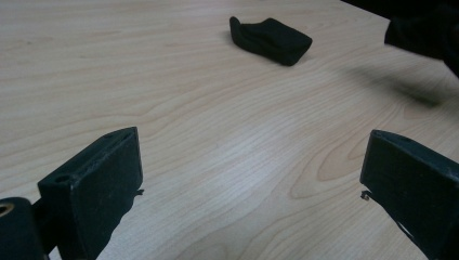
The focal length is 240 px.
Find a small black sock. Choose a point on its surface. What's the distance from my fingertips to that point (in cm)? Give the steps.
Where the fingertips would meet: pixel (249, 145), depth ≈ 11.4 cm
Small black sock: pixel (269, 39), depth ≈ 27.8 cm
Ahead = object depth − fingertip depth = 27.8 − 11.4 = 16.4 cm
Right of the fingertips ≈ 3.7 cm
Down from the fingertips ≈ -11.5 cm
Distance = √(ahead² + right² + down²) = √(16.4² + 3.7² + (-11.5)²) = 20.4 cm
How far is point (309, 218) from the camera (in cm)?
14.1
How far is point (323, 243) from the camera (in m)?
0.131
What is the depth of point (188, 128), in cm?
18.4
